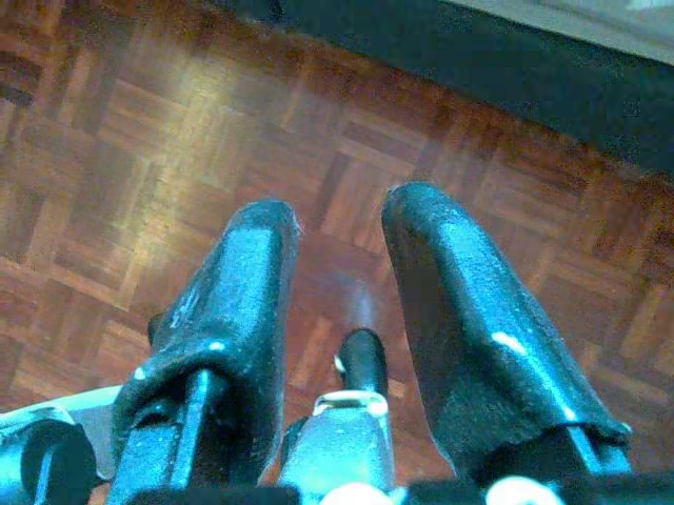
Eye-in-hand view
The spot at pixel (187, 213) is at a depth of 71 cm.
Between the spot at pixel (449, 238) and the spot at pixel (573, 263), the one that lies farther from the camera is the spot at pixel (573, 263).
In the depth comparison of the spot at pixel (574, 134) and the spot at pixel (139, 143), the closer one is the spot at pixel (574, 134).
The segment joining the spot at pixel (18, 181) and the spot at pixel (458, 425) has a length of 89 cm.
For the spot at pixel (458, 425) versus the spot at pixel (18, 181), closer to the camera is the spot at pixel (458, 425).
